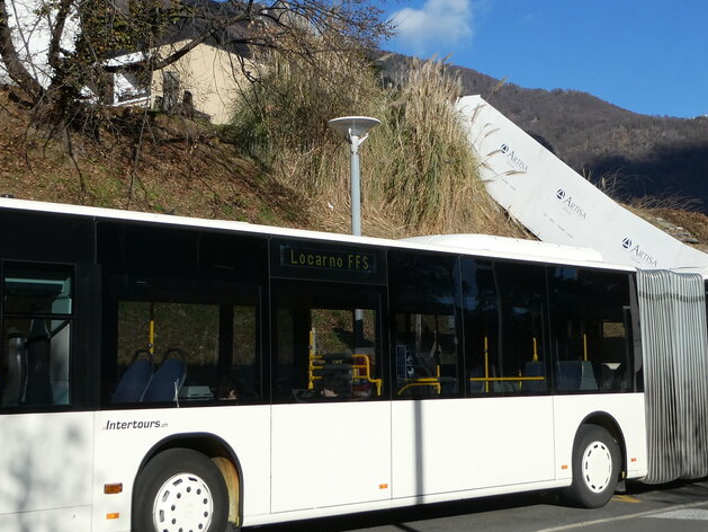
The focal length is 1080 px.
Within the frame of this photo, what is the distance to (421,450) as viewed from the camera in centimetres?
1082

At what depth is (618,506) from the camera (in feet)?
42.2

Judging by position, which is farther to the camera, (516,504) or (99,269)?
(516,504)

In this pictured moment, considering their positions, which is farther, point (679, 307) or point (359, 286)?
point (679, 307)

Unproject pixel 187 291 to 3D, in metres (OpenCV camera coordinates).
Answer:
(-1.40, 0.21, 9.05)

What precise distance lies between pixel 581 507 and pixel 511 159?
55.9ft

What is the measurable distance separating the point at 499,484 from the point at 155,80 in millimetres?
15358

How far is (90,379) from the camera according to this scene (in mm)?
8275

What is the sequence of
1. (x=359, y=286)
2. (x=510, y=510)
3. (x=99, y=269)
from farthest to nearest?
(x=510, y=510), (x=359, y=286), (x=99, y=269)

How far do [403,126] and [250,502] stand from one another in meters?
16.9

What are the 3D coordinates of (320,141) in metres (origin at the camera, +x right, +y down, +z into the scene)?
(-0.78, -2.85, 24.59)

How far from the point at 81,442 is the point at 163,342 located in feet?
3.57

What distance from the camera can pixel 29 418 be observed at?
7.86 m

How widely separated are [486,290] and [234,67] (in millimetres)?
15589

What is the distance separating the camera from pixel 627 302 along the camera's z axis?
13422 mm

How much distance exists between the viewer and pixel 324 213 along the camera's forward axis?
23.8m

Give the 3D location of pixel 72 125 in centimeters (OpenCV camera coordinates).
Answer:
(-586, -292, 2220)

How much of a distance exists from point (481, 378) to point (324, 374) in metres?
2.17

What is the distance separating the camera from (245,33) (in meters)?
24.0

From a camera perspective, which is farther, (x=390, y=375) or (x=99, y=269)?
(x=390, y=375)

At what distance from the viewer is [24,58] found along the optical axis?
95.3 feet

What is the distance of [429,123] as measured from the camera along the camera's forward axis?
2531 centimetres

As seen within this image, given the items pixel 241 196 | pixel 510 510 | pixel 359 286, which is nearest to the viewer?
pixel 359 286
